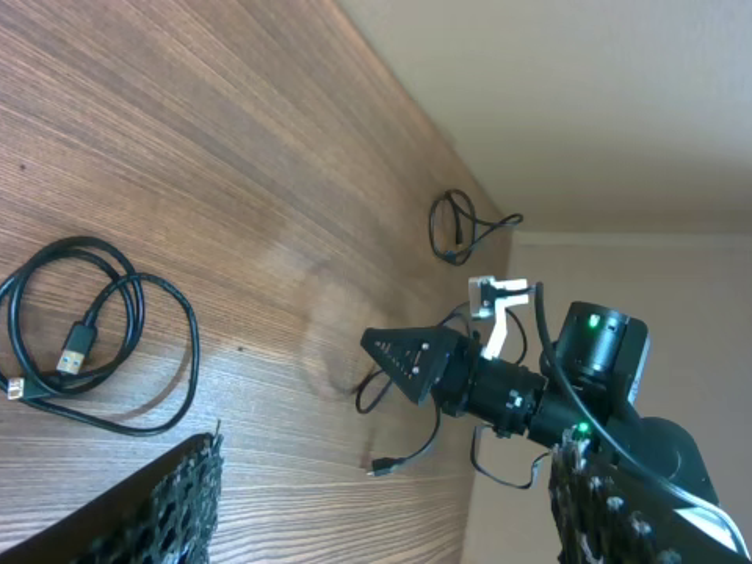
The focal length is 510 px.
Tell me which way, left or right, the TCP should go for the plug located at (82, 336). left
What's the remaining forward stroke to the plug located at (82, 336)? 0.200 metres
